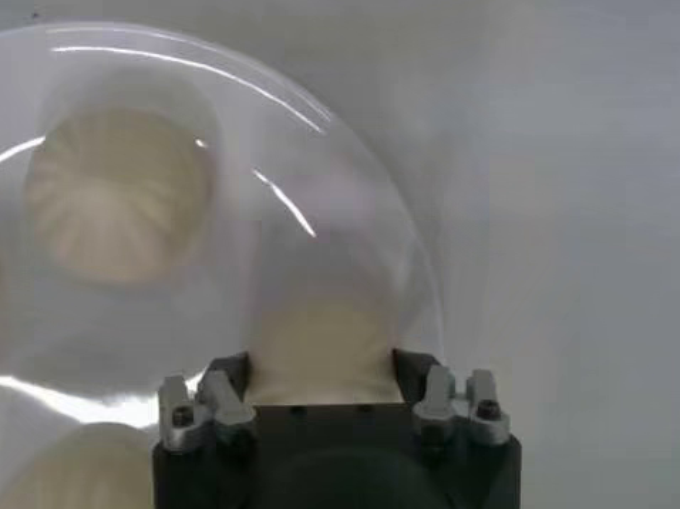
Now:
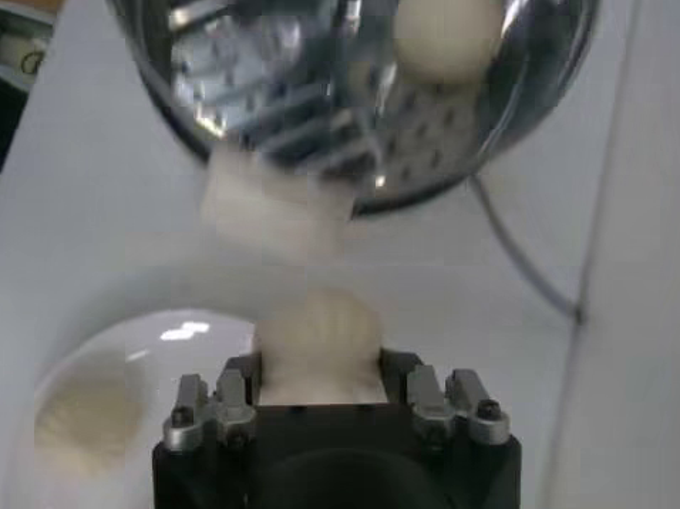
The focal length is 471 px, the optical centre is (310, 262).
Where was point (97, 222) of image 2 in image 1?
out of view
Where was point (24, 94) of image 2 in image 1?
out of view
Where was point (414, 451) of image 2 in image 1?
on the gripper
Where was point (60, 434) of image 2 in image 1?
out of view
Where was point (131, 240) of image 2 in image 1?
out of view
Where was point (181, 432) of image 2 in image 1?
on the gripper
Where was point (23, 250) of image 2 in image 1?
out of view
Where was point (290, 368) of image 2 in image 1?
moved
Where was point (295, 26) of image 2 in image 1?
out of view
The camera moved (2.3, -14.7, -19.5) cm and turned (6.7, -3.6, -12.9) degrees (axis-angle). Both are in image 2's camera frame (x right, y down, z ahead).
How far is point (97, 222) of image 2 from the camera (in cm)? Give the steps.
In image 1: out of view, so can't triangulate
Depth by eye ≈ 45.2 cm
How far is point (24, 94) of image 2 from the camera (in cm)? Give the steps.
In image 1: out of view, so can't triangulate
Depth by eye ≈ 93.0 cm
